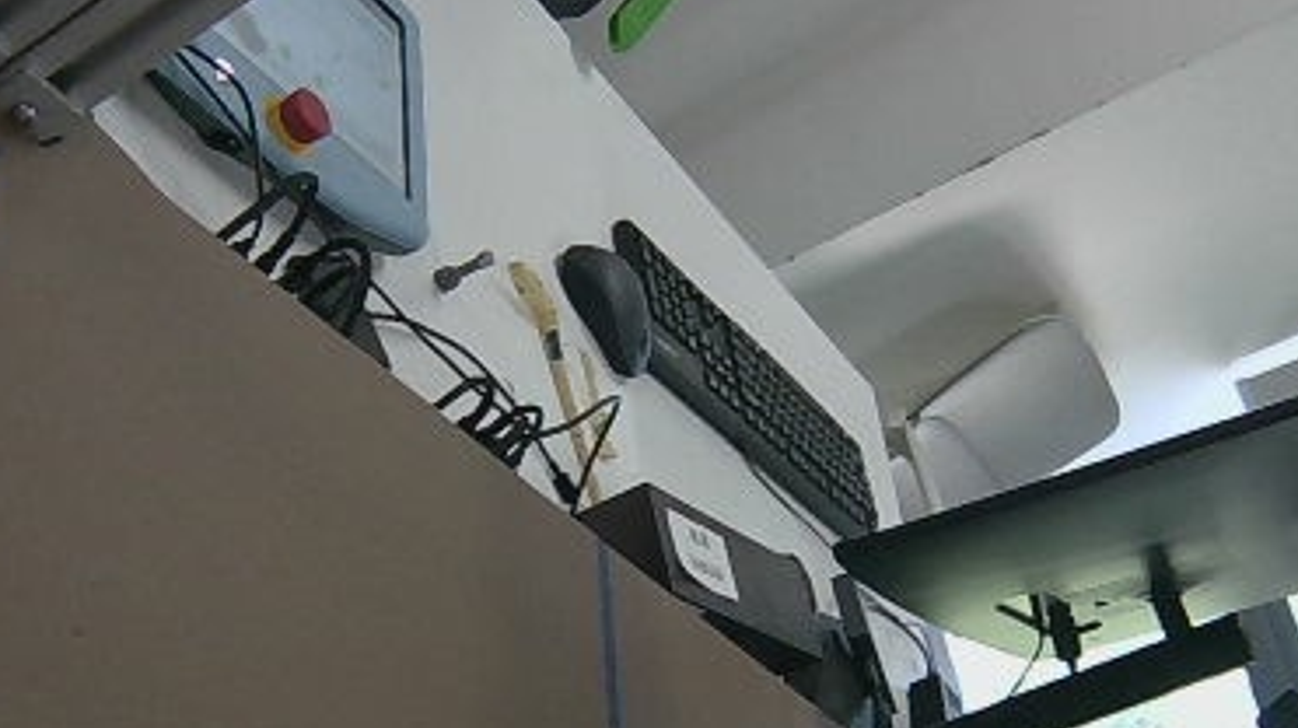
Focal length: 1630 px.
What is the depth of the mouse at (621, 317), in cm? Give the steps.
Actual size ≈ 10.1 cm
Opposite edges: (577, 247), (648, 359)
Size in the image = √((648 - 577)² + (359 - 247)²) = 133 px
Distance from the camera = focal length × actual size / size in the image = 1630 × 10.1 / 133 = 123.8 cm
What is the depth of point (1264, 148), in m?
2.371
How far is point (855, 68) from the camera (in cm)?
253.5
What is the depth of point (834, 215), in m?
2.472
